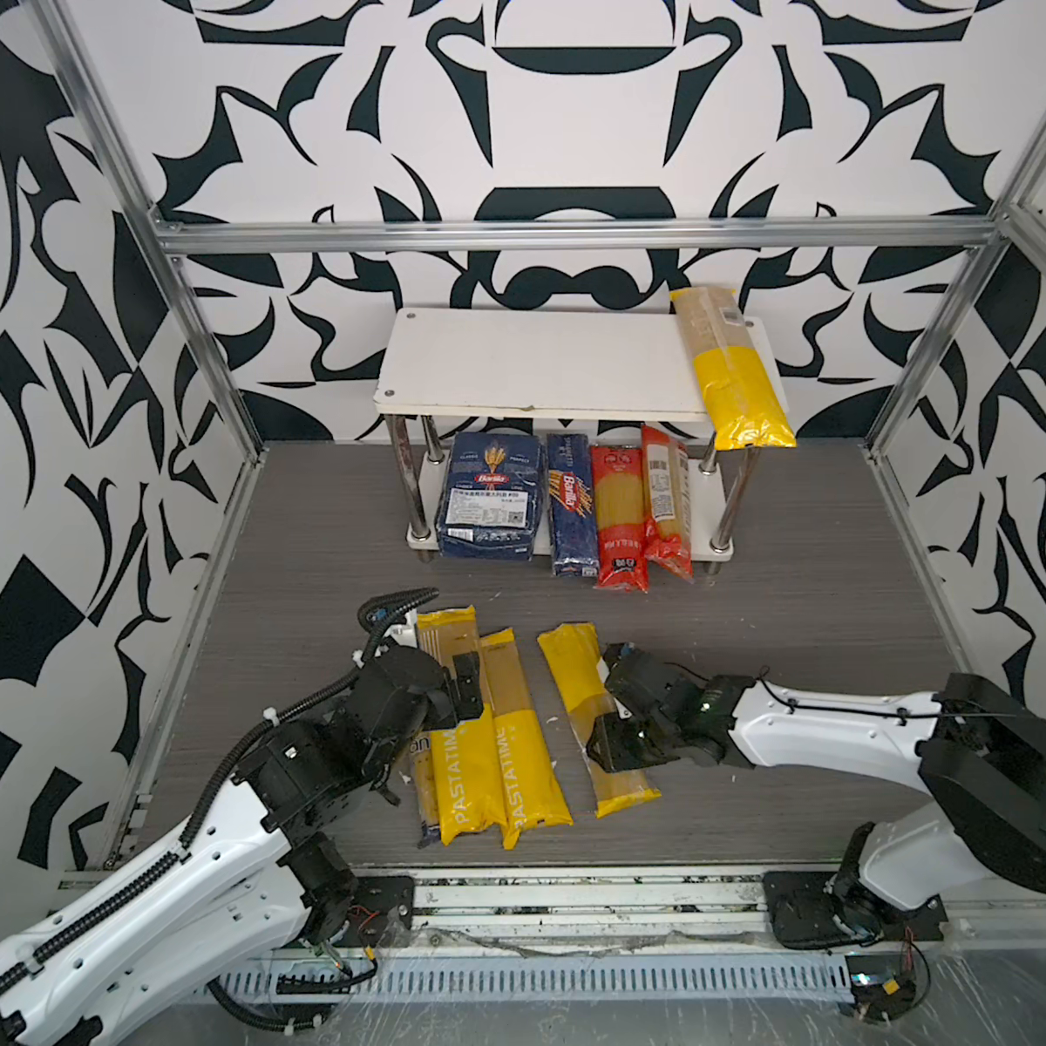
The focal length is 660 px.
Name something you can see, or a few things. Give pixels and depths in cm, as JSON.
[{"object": "red spaghetti bag labelled", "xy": [665, 468], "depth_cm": 105.3}, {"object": "dark blue Barilla pasta bag", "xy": [489, 481], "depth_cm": 99.6}, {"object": "yellow Pastatime bag barcode", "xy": [741, 396], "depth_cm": 77.2}, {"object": "red spaghetti bag", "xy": [620, 513], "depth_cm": 101.6}, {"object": "blue Barilla spaghetti box", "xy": [569, 464], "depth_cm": 106.6}, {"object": "dark spaghetti pack", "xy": [425, 769], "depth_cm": 82.6}]
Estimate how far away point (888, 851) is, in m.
0.609
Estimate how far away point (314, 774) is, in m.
0.515
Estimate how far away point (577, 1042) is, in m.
0.680
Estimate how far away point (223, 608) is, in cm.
103.1
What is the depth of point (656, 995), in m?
0.703
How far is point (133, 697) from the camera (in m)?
0.925
